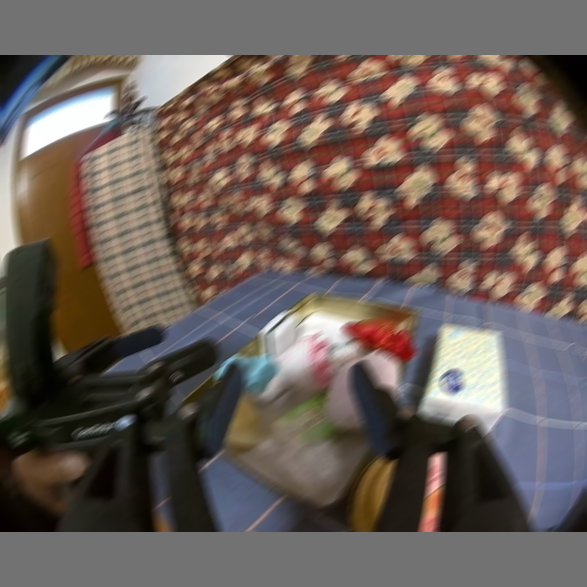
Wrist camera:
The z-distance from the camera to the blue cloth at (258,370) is 8.4 in.
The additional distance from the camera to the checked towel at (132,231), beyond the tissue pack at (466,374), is 22.4 in.
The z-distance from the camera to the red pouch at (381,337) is 9.4 in.
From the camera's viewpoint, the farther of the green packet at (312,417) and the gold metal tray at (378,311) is the gold metal tray.
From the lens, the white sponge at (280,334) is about 11.5 in away.
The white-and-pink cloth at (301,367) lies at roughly 8.5 in from the camera.
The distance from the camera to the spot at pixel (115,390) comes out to 3.1 in.
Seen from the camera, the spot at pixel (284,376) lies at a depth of 8.8 in.
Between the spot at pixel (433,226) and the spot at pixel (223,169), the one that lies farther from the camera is the spot at pixel (223,169).
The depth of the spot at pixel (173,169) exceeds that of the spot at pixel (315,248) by 6.2 in.
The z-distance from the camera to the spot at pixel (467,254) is 13.3 in.
